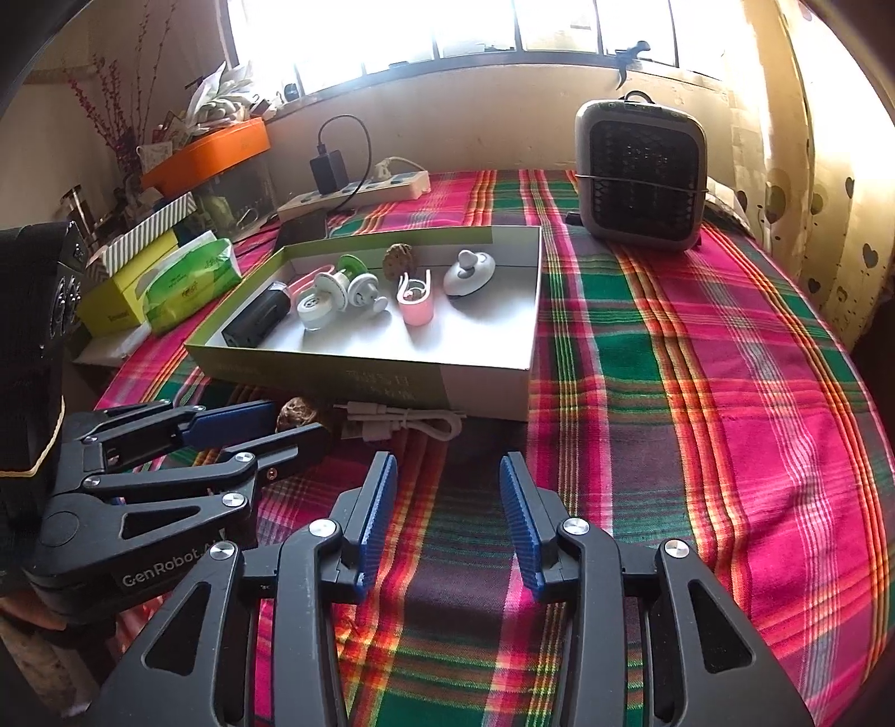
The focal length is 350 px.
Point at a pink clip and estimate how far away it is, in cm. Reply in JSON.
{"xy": [414, 293], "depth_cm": 22.9}
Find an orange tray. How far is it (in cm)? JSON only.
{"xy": [222, 150], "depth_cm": 40.2}
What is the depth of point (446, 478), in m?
0.147
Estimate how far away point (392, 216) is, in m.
0.380
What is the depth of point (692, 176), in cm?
19.0
